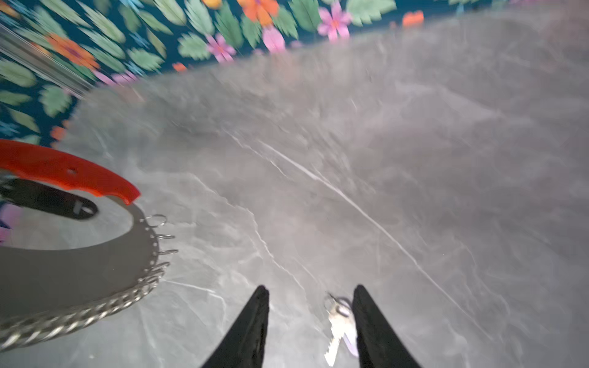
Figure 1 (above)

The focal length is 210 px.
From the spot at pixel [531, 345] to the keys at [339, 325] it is 6.3 inches.
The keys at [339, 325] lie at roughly 8.4 inches from the camera.
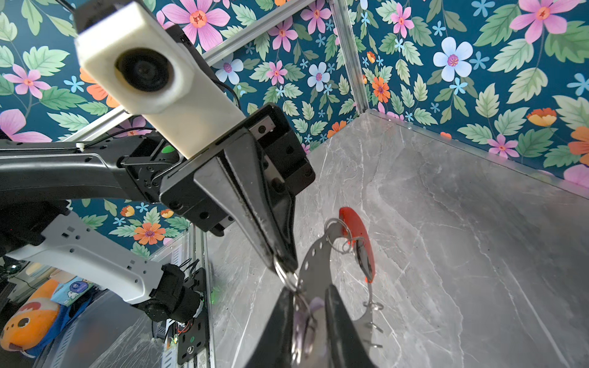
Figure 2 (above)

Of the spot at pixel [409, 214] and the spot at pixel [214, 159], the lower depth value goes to the spot at pixel [214, 159].
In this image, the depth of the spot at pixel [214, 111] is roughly 5.5 inches.
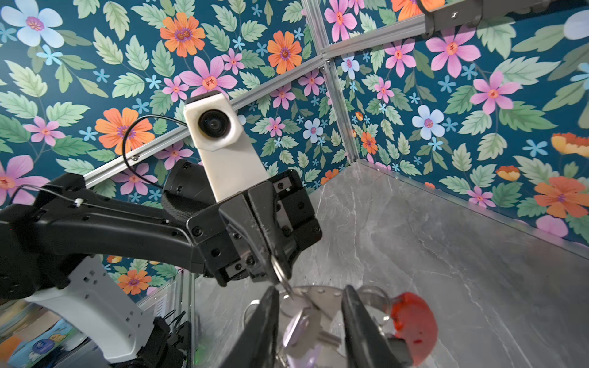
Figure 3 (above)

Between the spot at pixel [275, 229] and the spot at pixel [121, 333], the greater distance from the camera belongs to the spot at pixel [121, 333].
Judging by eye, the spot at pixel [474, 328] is 13.2 inches from the camera.
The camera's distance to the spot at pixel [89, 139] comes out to 20.6 inches.
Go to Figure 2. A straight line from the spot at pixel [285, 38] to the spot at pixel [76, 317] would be 41.6 inches long.
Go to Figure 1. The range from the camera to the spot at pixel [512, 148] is 9.0 inches.
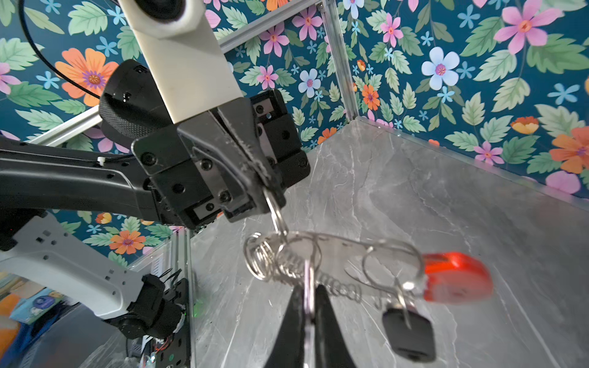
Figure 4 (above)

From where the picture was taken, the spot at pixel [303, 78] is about 28.1 inches away.
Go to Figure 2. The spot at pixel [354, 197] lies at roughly 21.4 inches from the camera.
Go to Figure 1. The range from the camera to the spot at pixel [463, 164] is 9.3 inches.
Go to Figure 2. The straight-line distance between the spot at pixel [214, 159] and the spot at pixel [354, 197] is 17.8 inches.
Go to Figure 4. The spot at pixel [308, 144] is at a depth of 33.0 inches.
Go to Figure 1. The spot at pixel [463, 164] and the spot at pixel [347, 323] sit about 8.1 inches from each other.
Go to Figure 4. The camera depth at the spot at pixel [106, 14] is 17.6 inches.
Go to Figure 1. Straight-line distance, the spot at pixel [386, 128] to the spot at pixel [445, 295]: 7.4 inches.
